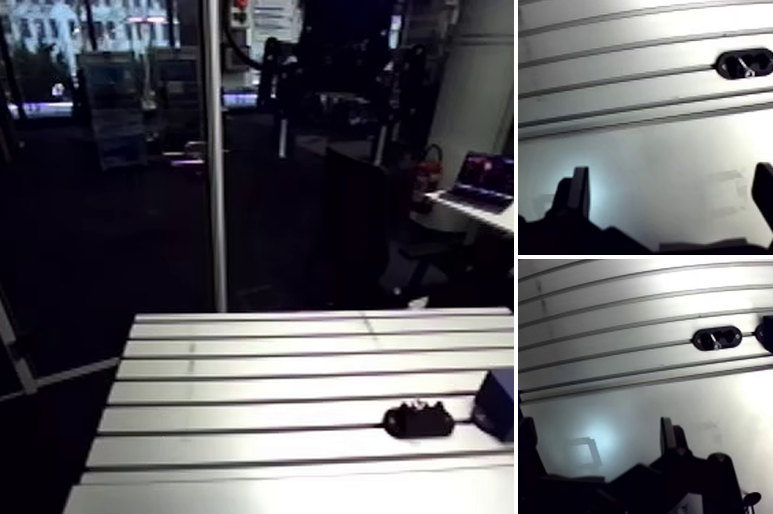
Give me the range from the camera to the table at (638, 18). I need it in cm. 50.0
Find the distance between the black holder at (761, 59) and the camera. I need it in cm. 52.0
Is the spot at pixel (555, 24) farther from the camera than the spot at pixel (550, 173)? (yes/no) no
Assess if the spot at pixel (743, 142) is at a larger distance from the camera than the spot at pixel (522, 13). (yes/no) yes
In this image, is the spot at pixel (618, 165) over 40 centimeters away from the camera? (yes/no) yes
Tell me how far into the scene the spot at pixel (683, 151) sits, measured from the camera. I need it in cm. 57.5
